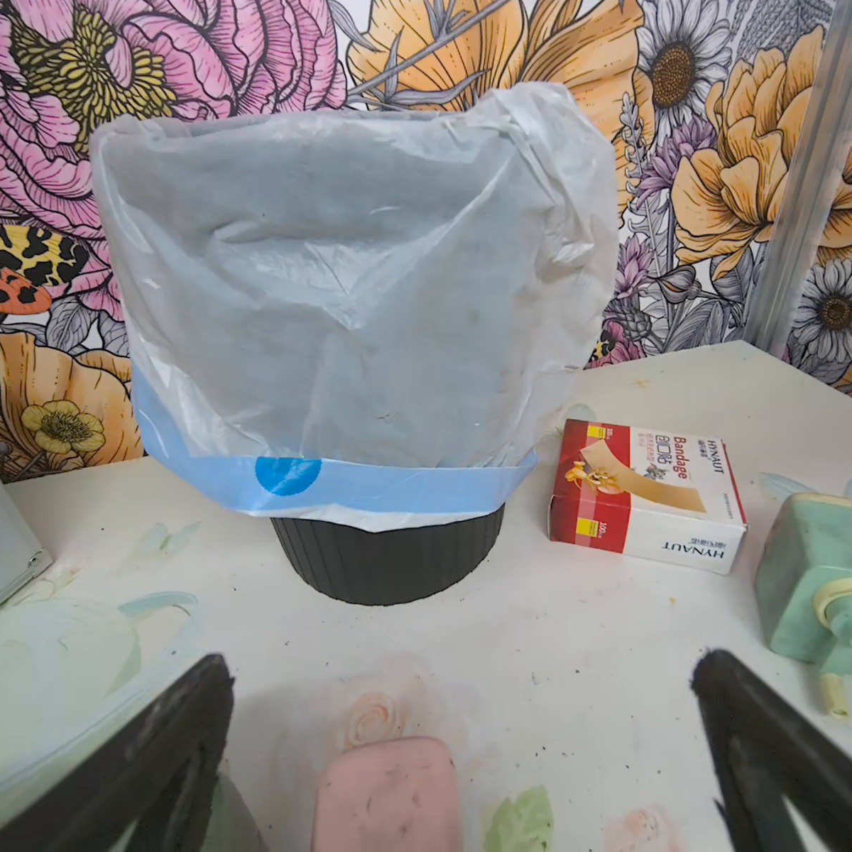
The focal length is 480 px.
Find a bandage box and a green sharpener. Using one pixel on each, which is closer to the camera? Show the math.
Bandage box: pixel (644, 489), depth ≈ 36.1 cm
Green sharpener: pixel (838, 593), depth ≈ 25.4 cm
Depths: 25.4 < 36.1
Closer: green sharpener
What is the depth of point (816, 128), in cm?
55.6
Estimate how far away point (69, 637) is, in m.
0.322
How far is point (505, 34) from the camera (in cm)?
42.3
